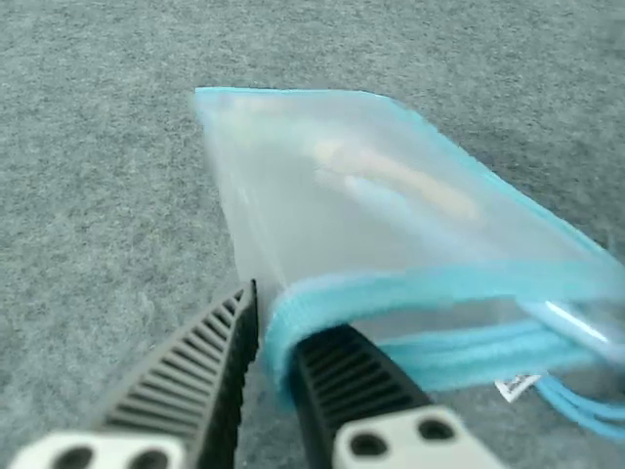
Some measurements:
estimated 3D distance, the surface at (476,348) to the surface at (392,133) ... 0.140 m
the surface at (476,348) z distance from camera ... 0.149 m
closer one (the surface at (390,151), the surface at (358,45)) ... the surface at (390,151)
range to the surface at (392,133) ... 0.251 m
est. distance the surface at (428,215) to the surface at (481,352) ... 0.072 m
